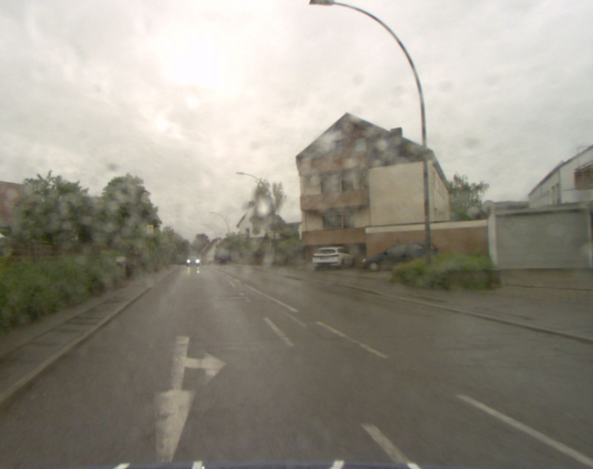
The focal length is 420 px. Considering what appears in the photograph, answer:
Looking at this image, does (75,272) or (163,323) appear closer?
(163,323)

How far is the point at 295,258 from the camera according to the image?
3557 cm

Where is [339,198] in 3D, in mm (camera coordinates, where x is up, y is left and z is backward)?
(2616, -2662, -32096)

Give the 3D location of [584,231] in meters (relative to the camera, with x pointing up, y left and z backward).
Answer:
(0.02, -10.25, -18.59)

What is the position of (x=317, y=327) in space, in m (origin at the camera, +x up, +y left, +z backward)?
(-1.88, -0.32, -8.70)

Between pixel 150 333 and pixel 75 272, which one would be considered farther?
pixel 75 272

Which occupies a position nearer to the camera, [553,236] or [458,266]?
[458,266]

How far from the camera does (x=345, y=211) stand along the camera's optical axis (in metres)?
33.1

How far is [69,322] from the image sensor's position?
8.43 metres

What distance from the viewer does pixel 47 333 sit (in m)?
7.09

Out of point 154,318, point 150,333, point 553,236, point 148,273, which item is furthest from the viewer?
point 148,273

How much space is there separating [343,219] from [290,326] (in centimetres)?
2483

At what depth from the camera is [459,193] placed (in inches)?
3116

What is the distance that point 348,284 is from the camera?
17.4 metres

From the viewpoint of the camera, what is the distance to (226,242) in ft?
258

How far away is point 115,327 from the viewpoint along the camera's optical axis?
27.7ft

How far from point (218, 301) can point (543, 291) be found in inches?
354

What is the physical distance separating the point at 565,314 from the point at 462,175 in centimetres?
7484

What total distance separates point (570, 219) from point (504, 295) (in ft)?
25.2

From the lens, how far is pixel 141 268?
80.3ft

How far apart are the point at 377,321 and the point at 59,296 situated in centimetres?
780

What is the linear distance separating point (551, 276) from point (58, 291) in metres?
15.4

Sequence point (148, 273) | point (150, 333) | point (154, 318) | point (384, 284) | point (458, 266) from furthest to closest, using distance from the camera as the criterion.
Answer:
point (148, 273), point (384, 284), point (458, 266), point (154, 318), point (150, 333)
